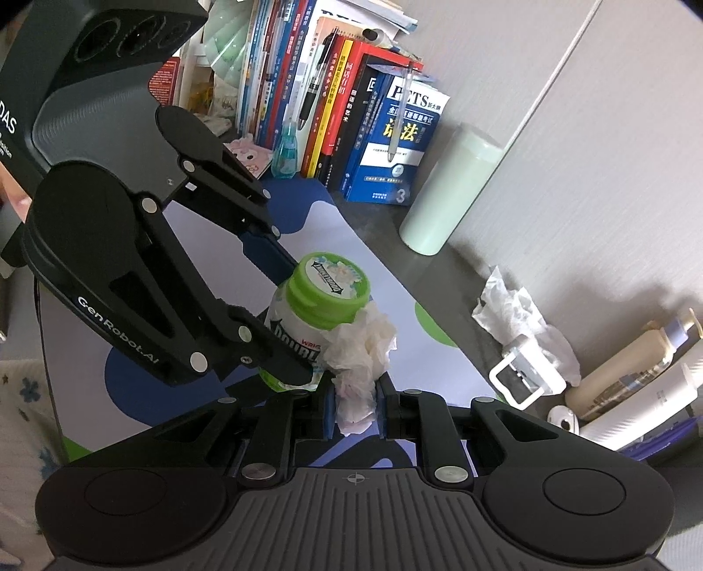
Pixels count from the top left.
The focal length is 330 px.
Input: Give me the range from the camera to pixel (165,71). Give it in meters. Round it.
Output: 0.26 m
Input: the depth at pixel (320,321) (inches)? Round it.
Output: 6 in
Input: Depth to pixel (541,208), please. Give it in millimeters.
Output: 344 mm
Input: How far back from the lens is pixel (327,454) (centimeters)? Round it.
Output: 21 cm
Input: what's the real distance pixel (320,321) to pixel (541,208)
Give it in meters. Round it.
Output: 0.34 m
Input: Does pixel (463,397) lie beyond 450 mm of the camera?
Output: No
